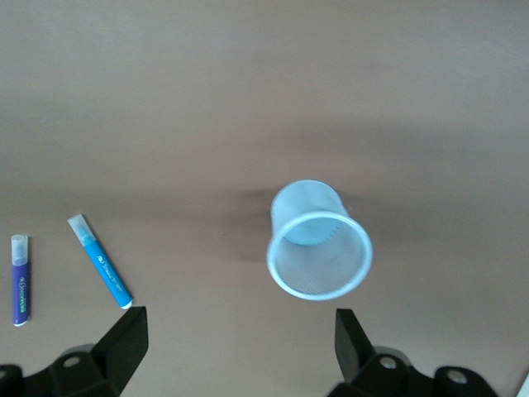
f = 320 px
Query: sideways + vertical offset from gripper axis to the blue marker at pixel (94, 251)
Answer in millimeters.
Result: 191 left, then 26 down
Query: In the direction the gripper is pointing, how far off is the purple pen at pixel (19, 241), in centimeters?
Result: 21.0
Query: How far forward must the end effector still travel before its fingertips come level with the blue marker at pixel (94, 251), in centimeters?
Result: 21.3
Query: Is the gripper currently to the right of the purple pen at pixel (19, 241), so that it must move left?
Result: yep
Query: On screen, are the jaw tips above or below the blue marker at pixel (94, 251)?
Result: below
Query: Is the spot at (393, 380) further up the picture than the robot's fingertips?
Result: nope
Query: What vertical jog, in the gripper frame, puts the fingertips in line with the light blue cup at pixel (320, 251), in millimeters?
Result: 21 down
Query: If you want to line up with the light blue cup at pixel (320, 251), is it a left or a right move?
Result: right
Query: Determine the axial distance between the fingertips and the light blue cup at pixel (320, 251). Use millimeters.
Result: 191
